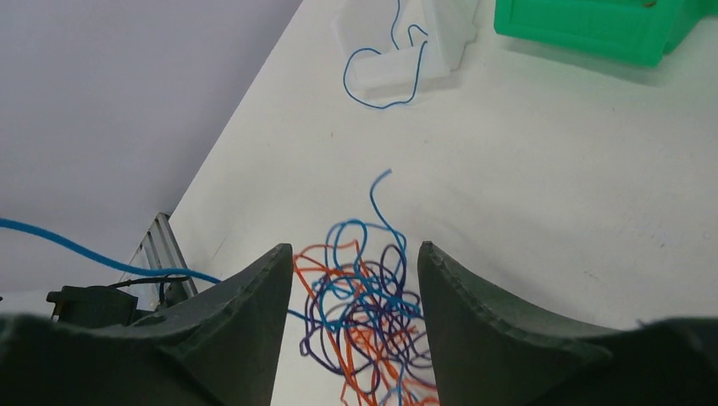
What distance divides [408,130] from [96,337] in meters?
0.328

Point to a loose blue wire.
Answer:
(381,85)

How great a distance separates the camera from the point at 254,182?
1.648ft

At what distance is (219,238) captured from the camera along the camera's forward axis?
510mm

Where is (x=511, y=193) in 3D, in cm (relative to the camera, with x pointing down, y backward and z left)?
(-0.9, -26.0, -10.9)

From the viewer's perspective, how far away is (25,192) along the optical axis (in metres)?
0.574

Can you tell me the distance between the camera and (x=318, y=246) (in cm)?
37.0

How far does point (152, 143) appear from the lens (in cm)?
64.1

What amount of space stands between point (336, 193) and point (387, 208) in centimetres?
7.3

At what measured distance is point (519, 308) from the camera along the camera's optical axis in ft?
0.267

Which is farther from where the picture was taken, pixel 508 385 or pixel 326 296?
pixel 326 296

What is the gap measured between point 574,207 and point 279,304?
19.7 centimetres

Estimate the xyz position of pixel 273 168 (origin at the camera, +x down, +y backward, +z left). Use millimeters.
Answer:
(-50, -483, 113)

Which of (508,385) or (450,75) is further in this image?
(450,75)

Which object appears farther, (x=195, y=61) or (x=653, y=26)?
(x=195, y=61)

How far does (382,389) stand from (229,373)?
0.223m

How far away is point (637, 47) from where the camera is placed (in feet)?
0.676

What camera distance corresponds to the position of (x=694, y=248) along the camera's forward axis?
186 mm
